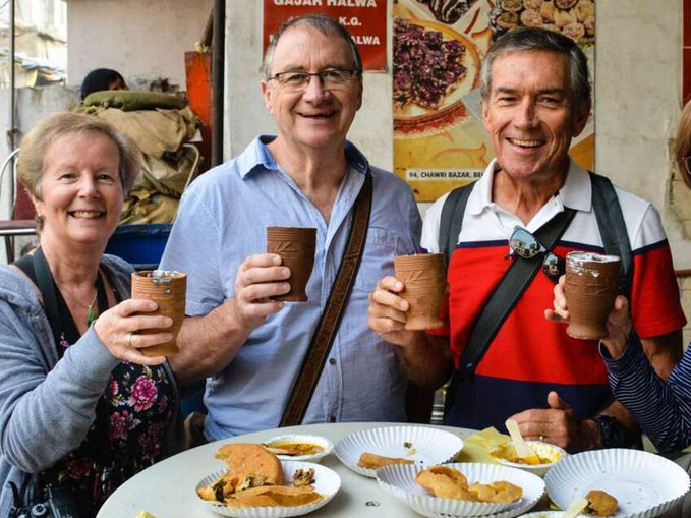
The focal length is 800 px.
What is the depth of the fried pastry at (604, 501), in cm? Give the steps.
Endpoints: (586, 507), (619, 507)
True size ≈ 7.7 cm
Size in the image = 619 - 586 = 33 px
Depth = focal length · true size / size in the image = 800 · 7.7 / 33 = 186.7 cm
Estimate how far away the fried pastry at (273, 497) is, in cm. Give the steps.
Endpoints: (226, 497), (322, 496)
True size ≈ 23.2 cm
Size in the image = √((322 - 226)² + (497 - 496)²) = 96 px
Depth = focal length · true size / size in the image = 800 · 23.2 / 96 = 193.3 cm
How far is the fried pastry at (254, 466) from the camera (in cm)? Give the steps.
Endpoints: (216, 457), (278, 457)
True size ≈ 16.3 cm
Size in the image = 278 - 216 = 62 px
Depth = focal length · true size / size in the image = 800 · 16.3 / 62 = 210.3 cm
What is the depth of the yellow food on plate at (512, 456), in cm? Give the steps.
Endpoints: (490, 452), (561, 456)
True size ≈ 19.9 cm
Size in the image = √((561 - 490)² + (456 - 452)²) = 71 px
Depth = focal length · true size / size in the image = 800 · 19.9 / 71 = 224.2 cm
